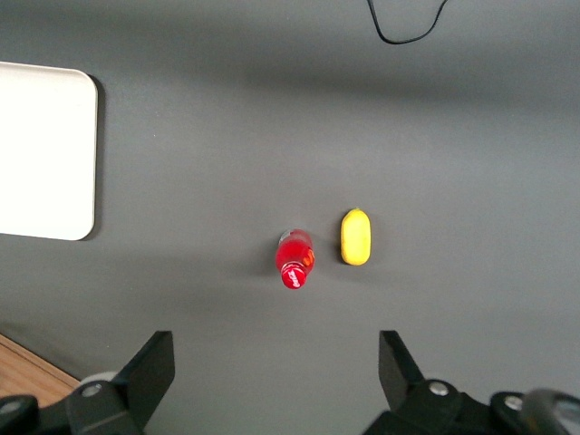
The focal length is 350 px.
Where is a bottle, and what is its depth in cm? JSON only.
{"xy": [294, 256], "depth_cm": 42.0}
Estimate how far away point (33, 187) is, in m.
0.56
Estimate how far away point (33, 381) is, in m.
0.56
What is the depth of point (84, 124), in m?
0.55
